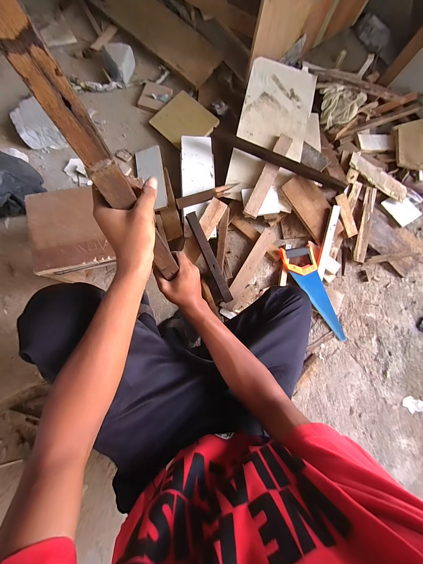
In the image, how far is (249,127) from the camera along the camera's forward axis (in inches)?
30.98

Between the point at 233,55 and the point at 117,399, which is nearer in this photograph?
the point at 117,399

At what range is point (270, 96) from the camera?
0.797m

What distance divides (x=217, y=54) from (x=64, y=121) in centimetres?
108.0

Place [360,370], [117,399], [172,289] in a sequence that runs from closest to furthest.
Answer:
[117,399], [172,289], [360,370]

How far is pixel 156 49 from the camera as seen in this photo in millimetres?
891

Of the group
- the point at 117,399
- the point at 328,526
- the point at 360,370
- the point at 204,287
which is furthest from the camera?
the point at 360,370

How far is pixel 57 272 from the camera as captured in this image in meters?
0.548

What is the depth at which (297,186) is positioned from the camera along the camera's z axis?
76.4 cm

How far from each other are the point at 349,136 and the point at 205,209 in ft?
2.419

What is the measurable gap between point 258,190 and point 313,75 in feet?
1.730

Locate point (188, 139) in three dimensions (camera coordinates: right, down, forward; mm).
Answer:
(-90, -546, 789)

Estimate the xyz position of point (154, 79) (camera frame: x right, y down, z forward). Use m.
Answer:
(-0.248, -0.885, 0.903)

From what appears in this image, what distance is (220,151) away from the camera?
78.8 centimetres

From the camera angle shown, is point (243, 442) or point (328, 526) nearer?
point (328, 526)

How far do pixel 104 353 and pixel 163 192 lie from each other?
672mm

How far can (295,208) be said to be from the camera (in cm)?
78.2

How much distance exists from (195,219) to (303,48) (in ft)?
3.264

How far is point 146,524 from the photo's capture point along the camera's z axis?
20.8cm

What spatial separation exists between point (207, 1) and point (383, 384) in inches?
69.76

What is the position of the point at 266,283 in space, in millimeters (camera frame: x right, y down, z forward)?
(223, 6, 832)

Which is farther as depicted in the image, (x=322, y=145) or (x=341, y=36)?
(x=341, y=36)

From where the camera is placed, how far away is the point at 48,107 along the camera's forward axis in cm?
18.8
